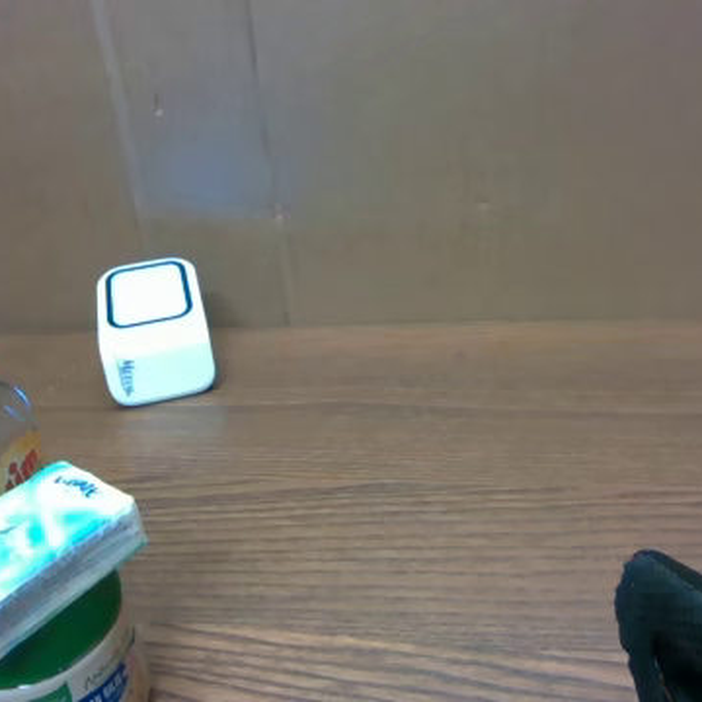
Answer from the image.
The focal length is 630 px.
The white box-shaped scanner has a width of 8.9 cm.
